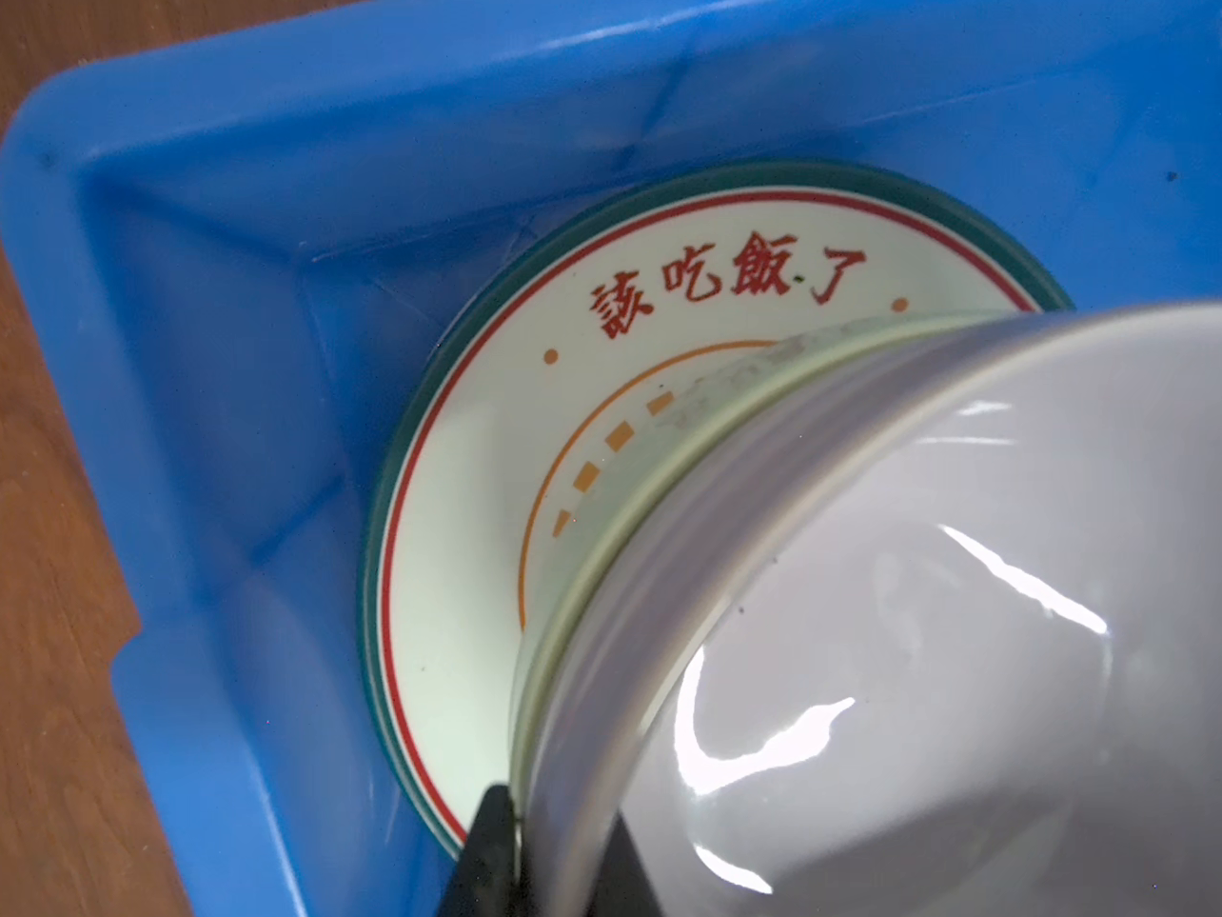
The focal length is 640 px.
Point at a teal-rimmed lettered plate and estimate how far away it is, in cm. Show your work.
Pixel: (472, 486)
Endpoints: (364, 660), (908, 180)
Size in pixels = sqrt((908 - 364)**2 + (660 - 180)**2) = 725 px
True size ~ 16.7 cm
Depth = focal length * true size / size in pixels = 640 * 16.7 / 725 = 14.7 cm
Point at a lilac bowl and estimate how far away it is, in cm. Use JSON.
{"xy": [1035, 645], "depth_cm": 12.6}
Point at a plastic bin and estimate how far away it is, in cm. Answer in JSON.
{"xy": [77, 276], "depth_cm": 9.5}
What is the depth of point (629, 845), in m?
0.079
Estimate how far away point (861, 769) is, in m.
0.134
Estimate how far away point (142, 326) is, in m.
0.104
